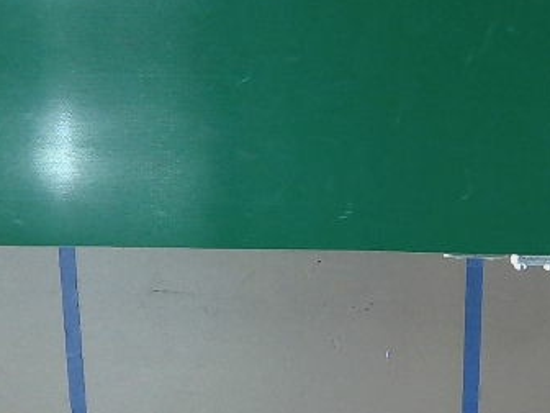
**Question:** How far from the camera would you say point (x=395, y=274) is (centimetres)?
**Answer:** 45.1 cm.

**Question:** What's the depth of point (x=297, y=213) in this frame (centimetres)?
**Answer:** 37.8 cm.

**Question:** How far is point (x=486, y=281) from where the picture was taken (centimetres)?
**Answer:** 44.3 cm.

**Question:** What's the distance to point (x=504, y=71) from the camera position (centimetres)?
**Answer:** 35.2 cm.

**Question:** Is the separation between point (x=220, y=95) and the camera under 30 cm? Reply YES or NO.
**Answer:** NO.

